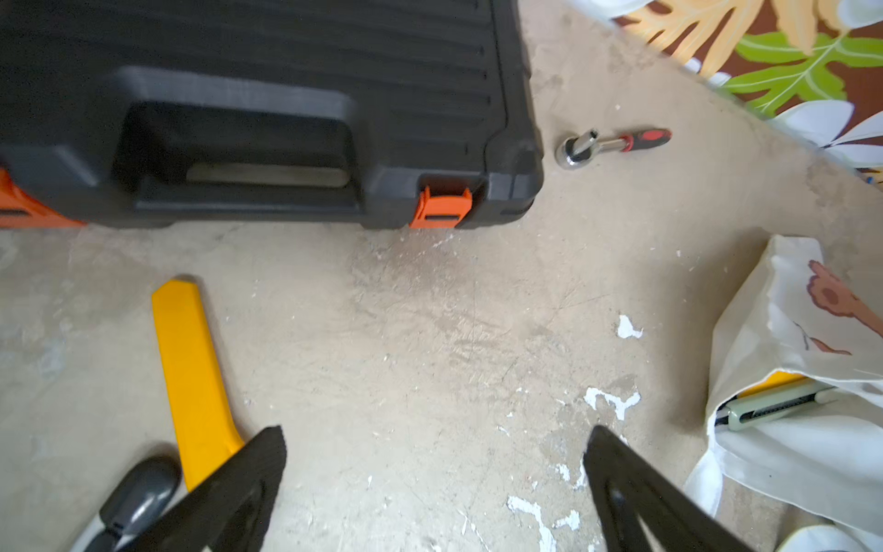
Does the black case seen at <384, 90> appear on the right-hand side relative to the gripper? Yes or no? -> no
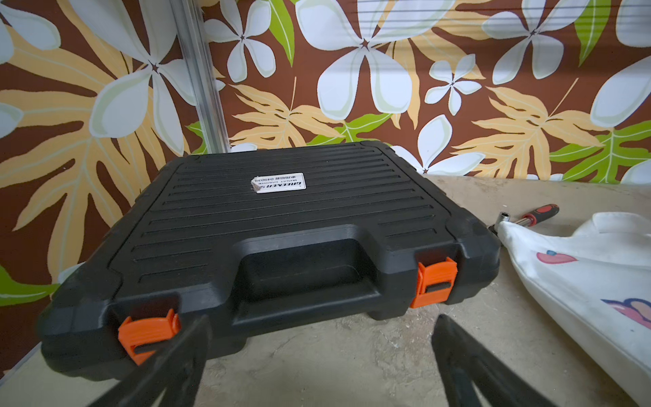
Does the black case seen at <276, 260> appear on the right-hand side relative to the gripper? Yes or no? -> no
